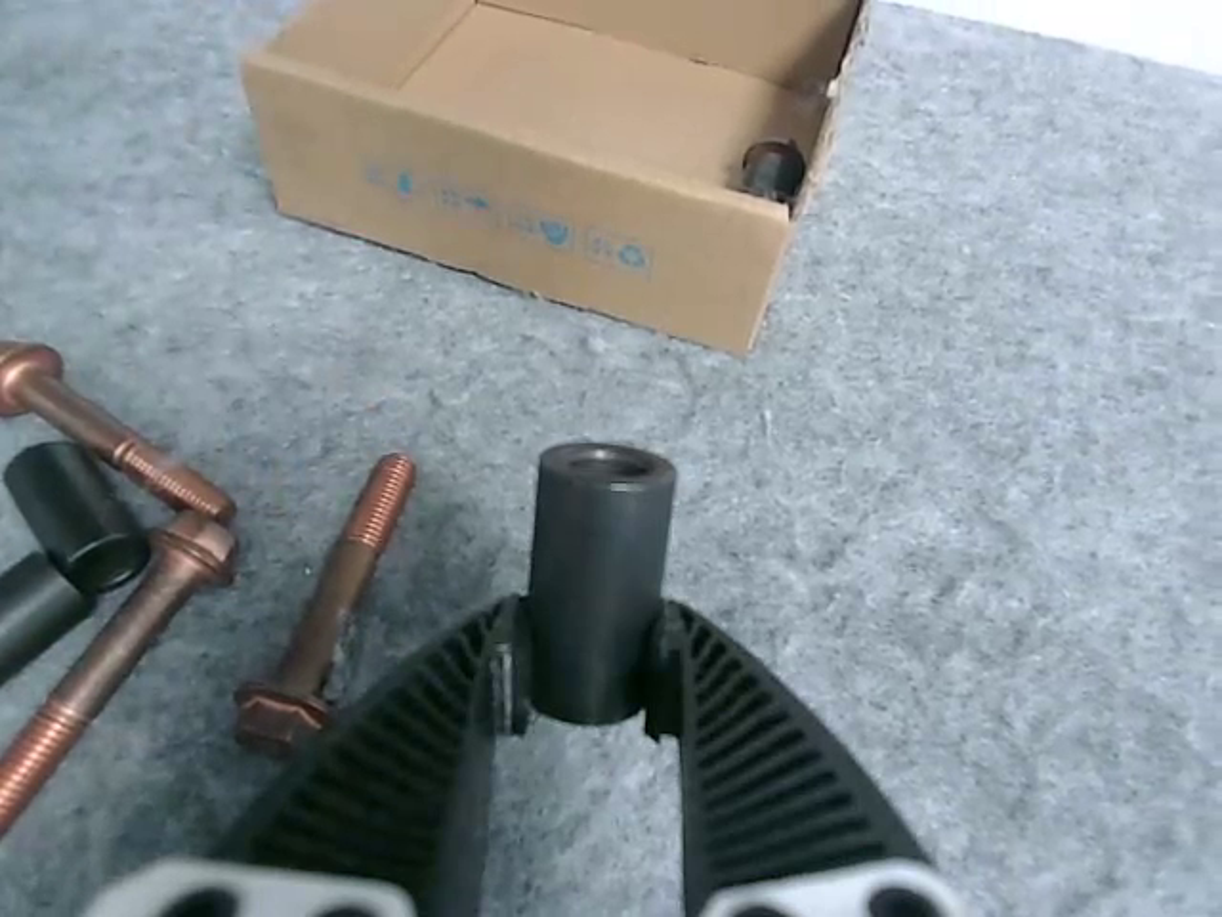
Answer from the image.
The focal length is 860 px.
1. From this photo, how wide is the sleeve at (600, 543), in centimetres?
About 1.8 cm.
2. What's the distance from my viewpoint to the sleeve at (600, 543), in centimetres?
About 10.9 cm.
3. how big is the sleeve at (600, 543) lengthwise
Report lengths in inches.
About 1.5 in.
